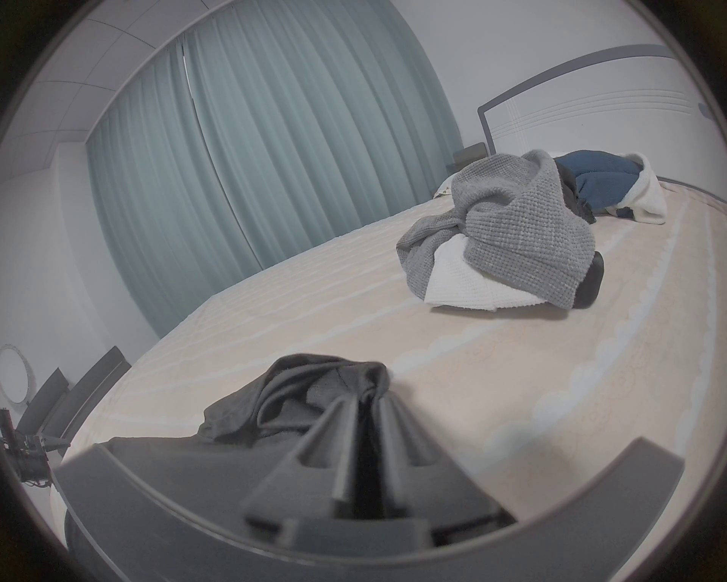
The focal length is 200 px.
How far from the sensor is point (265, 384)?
11.0 centimetres

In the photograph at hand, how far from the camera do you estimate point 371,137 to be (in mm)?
1080

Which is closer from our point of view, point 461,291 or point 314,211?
point 461,291

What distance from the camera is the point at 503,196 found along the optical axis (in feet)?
0.411

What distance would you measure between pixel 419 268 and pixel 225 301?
77.1cm

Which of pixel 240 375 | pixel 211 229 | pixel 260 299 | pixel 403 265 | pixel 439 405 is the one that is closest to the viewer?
pixel 439 405

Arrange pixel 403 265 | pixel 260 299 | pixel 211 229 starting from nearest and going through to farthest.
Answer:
pixel 403 265 < pixel 260 299 < pixel 211 229

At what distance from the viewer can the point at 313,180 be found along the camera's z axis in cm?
114.8

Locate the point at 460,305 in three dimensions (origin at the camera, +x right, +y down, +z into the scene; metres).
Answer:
(0.081, 0.012, 0.153)

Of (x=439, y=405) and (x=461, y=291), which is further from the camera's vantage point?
(x=461, y=291)

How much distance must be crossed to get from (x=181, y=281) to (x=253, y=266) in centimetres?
77.9

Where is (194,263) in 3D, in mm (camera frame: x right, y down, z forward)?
(-1379, -228, 1283)

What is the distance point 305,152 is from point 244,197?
1.678 feet

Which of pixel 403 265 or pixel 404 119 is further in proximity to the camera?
pixel 404 119

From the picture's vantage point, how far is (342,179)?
1165mm

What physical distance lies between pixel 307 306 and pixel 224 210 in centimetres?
137.5

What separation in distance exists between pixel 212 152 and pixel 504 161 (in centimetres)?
166.9

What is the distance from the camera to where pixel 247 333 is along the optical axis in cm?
30.3

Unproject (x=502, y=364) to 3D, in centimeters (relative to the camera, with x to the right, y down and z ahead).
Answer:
(9.0, 4.7, 10.6)

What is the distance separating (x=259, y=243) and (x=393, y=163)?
1.070 meters

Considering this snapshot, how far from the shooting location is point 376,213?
127.7cm

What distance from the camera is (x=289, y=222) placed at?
1.232 metres

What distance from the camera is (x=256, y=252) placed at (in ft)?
4.236
